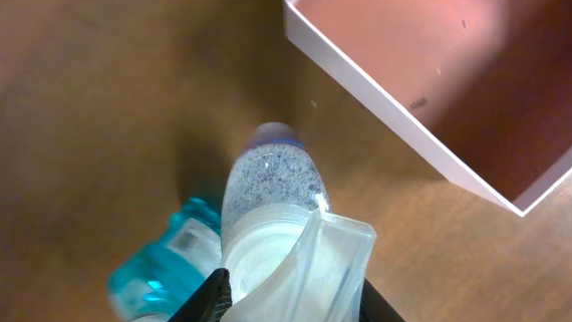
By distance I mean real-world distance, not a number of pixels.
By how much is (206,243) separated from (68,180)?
16.0cm

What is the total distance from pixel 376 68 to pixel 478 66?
0.084m

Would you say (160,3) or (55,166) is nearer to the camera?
(160,3)

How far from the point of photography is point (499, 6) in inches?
10.26

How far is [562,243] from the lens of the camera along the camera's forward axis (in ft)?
0.968

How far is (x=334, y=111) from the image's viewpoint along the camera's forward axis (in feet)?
0.917

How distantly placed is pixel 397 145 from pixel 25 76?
0.328 m

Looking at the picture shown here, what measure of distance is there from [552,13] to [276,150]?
27.4 cm

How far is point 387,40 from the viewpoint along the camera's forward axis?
26.7cm

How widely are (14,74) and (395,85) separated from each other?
32.6 cm

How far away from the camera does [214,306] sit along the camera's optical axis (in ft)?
0.236

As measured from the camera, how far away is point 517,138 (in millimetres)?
253

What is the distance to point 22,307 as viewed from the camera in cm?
32.2

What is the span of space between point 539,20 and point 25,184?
0.466m

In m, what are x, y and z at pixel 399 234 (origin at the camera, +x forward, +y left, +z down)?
(0.297, -0.105, 0.068)

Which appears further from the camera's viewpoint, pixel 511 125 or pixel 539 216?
pixel 539 216

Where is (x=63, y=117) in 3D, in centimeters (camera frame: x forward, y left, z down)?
(28.8, 19.5, -3.8)

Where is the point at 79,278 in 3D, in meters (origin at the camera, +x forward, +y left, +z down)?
(0.314, 0.201, 0.114)

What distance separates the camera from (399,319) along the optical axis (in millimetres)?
63

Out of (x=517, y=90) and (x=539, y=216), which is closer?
(x=517, y=90)

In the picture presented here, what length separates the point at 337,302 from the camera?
77mm
